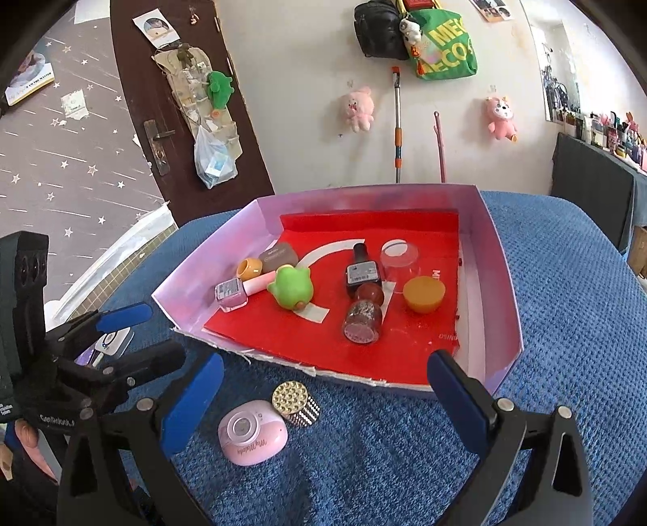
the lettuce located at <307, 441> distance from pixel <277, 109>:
No lettuce in this image.
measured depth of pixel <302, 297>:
23.8 cm.
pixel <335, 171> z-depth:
138.6 cm.
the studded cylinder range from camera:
14.4 cm.
